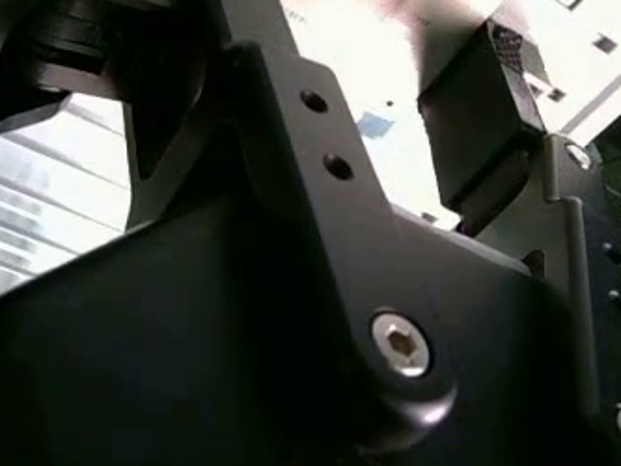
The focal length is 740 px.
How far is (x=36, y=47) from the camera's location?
0.343 feet

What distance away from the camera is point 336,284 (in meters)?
0.071

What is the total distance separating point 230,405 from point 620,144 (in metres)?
1.567

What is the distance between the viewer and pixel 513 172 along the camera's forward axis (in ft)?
0.442

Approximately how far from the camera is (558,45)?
1.305 ft

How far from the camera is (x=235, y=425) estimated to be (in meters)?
0.066

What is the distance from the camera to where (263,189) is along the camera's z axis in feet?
0.276

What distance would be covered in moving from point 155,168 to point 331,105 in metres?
0.033

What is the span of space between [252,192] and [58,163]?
1.307 feet

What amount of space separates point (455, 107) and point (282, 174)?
8.7 cm

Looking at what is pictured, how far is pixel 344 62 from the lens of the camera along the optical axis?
15.6cm

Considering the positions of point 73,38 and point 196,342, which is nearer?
point 196,342

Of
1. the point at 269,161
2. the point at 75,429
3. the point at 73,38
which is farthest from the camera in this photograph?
the point at 73,38

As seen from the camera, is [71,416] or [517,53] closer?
[71,416]

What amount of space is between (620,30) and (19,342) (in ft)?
1.313

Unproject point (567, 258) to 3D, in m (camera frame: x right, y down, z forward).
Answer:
(0.035, 0.003, 0.100)

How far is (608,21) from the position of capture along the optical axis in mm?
387

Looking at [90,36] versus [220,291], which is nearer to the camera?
[220,291]

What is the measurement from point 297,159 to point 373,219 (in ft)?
0.035

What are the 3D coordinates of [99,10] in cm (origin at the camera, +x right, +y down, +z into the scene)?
(-3.0, -3.2, 10.3)

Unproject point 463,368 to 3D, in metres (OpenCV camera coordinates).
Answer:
(0.017, 0.015, 0.084)

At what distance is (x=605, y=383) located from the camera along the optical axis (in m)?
0.082

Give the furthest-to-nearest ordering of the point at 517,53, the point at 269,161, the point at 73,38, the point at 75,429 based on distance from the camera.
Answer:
the point at 517,53
the point at 73,38
the point at 269,161
the point at 75,429
